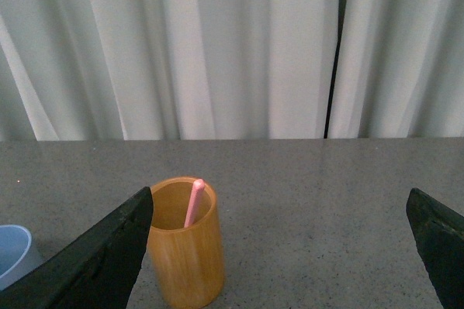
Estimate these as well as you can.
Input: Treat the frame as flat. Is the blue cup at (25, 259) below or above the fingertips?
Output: below
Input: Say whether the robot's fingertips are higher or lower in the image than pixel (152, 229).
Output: higher
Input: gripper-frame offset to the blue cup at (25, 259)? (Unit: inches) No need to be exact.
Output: left by 9, down by 7, forward by 4
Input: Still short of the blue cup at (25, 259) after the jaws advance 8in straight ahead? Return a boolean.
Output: false
